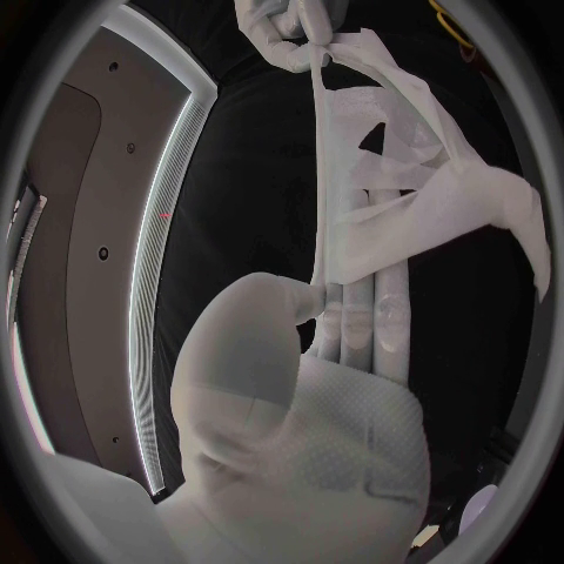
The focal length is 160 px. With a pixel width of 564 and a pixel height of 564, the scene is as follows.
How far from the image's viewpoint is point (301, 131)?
57.4 cm

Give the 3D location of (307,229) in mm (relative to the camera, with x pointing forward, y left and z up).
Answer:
(543, -81, 149)

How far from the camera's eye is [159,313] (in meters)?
1.105

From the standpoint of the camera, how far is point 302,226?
0.552 metres

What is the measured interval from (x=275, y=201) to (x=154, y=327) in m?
1.362

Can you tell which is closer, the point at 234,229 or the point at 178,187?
the point at 234,229

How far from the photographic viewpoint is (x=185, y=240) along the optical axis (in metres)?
0.928

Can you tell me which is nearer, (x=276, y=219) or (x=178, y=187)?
(x=276, y=219)

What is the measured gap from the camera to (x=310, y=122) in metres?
0.555

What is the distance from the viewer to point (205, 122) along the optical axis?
3.197ft

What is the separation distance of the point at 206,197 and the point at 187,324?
2.066 feet

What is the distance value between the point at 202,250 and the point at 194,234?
0.469 ft

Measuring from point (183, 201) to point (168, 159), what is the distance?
320 millimetres

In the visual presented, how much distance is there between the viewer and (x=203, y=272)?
804 mm

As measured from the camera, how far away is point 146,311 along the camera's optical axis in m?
1.050

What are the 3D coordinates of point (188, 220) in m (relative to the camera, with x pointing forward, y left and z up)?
(0.921, 0.633, 0.333)
